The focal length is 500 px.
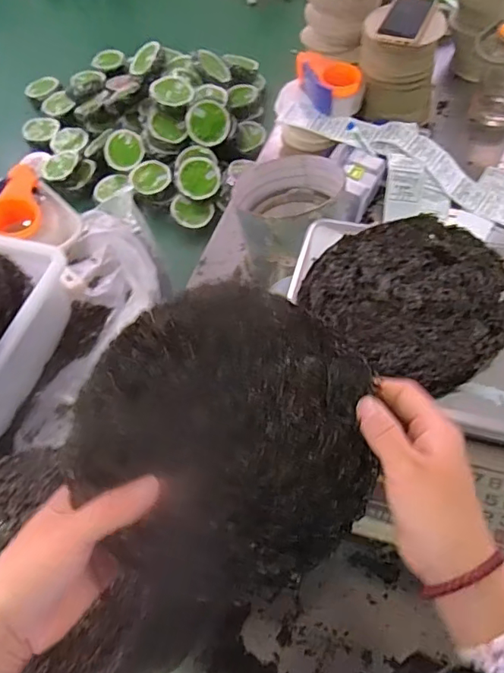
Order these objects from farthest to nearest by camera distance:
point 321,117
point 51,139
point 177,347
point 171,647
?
point 51,139 → point 321,117 → point 171,647 → point 177,347

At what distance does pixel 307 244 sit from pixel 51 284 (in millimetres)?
315

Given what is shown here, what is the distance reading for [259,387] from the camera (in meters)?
0.332

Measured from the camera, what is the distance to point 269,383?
1.093 feet

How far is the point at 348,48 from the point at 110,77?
1.837 m

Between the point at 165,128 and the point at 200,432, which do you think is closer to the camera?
the point at 200,432

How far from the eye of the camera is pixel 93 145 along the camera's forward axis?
2277 mm

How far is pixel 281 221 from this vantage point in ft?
2.586

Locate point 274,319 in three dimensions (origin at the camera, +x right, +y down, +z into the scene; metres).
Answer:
(0.015, -0.011, 0.332)

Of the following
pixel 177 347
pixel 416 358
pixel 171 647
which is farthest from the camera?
pixel 171 647

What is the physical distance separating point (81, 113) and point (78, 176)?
38.5 centimetres

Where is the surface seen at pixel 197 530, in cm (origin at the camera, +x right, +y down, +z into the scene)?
(-3.5, 12.6, 32.3)

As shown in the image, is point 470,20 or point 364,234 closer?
point 364,234

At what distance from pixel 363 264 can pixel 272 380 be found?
0.254 metres

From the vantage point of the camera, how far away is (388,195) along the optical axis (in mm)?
981

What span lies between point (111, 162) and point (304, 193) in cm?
145.5

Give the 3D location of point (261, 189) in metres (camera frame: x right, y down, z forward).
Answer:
(0.018, -0.271, 0.920)

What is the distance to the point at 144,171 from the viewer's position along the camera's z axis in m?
1.989

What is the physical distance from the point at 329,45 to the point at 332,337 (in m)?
1.016

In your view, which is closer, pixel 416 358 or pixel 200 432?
pixel 200 432

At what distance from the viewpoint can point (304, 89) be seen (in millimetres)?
1091

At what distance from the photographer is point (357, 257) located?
0.543 m

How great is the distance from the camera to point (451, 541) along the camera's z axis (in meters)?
0.275
